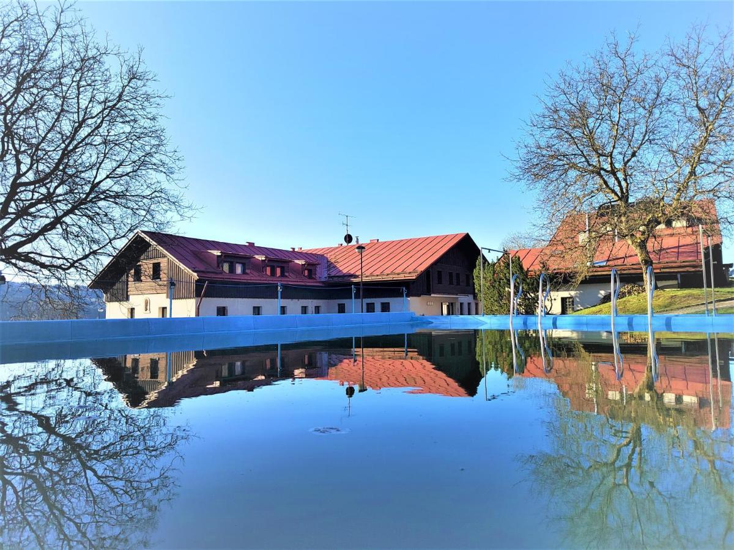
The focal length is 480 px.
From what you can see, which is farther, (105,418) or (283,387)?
(283,387)

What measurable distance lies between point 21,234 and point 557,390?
14.9 metres

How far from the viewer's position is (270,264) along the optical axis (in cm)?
3859

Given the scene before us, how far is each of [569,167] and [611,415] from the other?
21.5m

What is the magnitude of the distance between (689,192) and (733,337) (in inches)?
362

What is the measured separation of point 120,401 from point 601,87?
80.1 feet

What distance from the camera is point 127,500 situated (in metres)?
2.74

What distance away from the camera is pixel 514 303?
27.8m

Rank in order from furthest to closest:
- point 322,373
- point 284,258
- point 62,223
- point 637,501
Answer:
point 284,258
point 62,223
point 322,373
point 637,501

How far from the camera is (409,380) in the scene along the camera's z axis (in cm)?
710

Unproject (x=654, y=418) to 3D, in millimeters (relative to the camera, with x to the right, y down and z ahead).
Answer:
(2550, 1274, 4234)

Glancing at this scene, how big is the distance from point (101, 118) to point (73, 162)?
5.67 feet

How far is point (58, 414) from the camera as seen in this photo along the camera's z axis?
497cm

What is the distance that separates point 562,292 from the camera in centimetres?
3550

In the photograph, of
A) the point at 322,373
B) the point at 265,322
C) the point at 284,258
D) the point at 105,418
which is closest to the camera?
the point at 105,418

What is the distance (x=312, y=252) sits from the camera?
4794cm

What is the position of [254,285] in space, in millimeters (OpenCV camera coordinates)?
(-8365, 793, 35344)

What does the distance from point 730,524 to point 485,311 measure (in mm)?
32916

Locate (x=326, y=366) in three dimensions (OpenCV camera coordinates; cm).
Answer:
(-73, 168, 870)

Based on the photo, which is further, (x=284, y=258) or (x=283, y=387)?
(x=284, y=258)

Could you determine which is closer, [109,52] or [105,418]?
[105,418]

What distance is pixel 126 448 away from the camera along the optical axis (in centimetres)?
370

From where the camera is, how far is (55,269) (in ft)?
46.6
